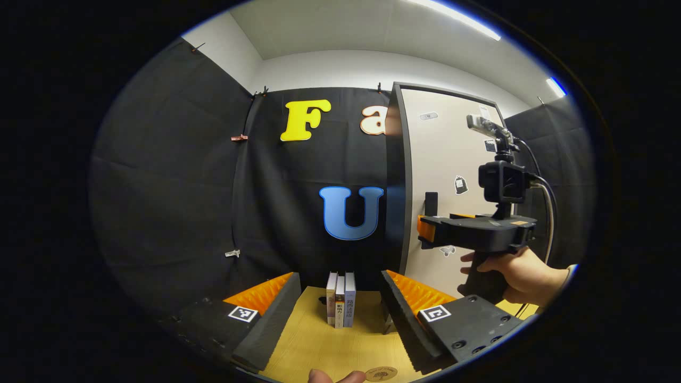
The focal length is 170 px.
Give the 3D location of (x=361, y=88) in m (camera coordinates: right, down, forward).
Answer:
(0.138, -0.780, 0.894)

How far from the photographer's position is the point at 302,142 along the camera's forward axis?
2.765 ft

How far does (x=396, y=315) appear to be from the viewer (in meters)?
0.080

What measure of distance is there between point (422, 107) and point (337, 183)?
55.6 centimetres

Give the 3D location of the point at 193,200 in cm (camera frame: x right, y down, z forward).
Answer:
(-61.0, 2.9, 51.4)

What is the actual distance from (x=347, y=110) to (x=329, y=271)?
39.84 inches

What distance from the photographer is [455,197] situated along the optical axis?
0.337 meters

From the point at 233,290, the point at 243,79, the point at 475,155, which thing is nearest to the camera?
the point at 475,155

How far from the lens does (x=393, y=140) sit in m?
0.495

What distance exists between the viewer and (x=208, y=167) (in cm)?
59.6

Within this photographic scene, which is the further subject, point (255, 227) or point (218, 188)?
point (255, 227)

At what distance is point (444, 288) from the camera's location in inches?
13.25

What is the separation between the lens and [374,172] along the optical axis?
81.3cm

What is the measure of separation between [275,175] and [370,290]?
2.821ft

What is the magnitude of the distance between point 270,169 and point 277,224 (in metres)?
0.325

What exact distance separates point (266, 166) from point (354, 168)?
1.499 feet

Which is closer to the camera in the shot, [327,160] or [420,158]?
[420,158]

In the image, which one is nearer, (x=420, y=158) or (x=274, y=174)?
(x=420, y=158)

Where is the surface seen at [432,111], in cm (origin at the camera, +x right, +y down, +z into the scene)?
(24.3, -24.7, 35.2)

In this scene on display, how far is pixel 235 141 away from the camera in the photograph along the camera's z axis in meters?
0.763

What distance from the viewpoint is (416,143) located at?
357 mm

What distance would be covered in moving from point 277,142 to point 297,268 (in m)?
0.780

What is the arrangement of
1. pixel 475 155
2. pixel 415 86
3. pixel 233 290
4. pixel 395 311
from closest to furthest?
pixel 395 311, pixel 475 155, pixel 415 86, pixel 233 290
